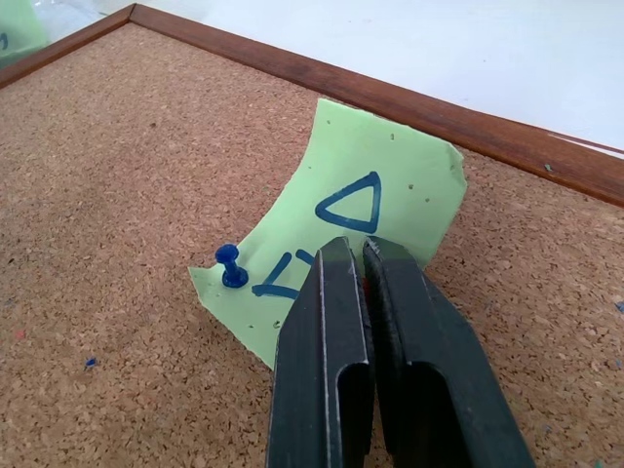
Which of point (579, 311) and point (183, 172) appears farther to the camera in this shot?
point (183, 172)

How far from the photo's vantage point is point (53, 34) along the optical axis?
0.829ft

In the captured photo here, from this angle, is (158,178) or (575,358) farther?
(158,178)

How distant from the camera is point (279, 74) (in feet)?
0.589

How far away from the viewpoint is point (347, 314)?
6.9 centimetres

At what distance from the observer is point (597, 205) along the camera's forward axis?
112mm

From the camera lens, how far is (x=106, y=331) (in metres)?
0.108

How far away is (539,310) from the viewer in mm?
95

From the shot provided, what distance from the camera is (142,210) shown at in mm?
137

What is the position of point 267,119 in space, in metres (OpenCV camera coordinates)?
(-0.016, -0.048, 0.160)

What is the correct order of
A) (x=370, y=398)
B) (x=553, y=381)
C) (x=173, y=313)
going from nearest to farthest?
(x=370, y=398), (x=553, y=381), (x=173, y=313)

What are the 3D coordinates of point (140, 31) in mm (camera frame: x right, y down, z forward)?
(-103, -126, 236)

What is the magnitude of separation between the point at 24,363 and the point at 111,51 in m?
0.191

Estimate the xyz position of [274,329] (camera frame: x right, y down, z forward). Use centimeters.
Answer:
(-0.8, 2.5, 10.0)

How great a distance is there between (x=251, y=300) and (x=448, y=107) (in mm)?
106

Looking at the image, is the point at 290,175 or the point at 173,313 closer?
the point at 173,313

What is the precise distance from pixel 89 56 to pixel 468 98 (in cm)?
21.3

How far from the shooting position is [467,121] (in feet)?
0.464

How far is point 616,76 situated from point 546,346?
0.454 ft

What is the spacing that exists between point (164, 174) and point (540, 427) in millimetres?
140

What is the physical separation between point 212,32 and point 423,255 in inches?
7.30

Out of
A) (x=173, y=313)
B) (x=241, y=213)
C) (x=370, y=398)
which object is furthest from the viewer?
(x=241, y=213)

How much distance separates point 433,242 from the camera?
10.1 cm
